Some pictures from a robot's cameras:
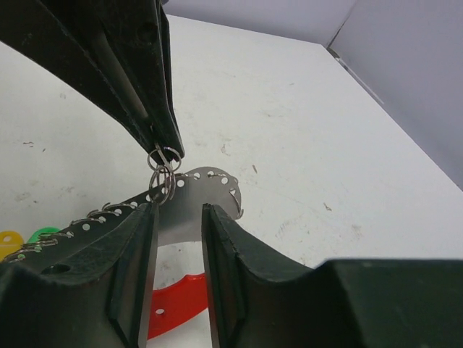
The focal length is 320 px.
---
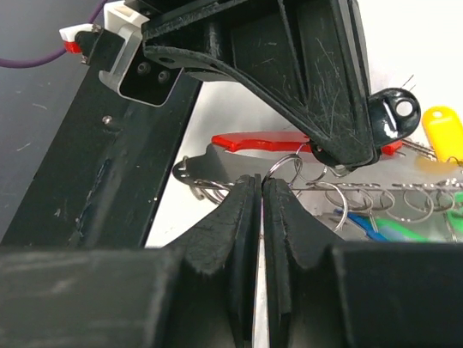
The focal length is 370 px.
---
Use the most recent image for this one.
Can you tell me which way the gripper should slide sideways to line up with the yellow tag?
Right.
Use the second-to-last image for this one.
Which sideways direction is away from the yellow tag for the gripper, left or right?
Right.
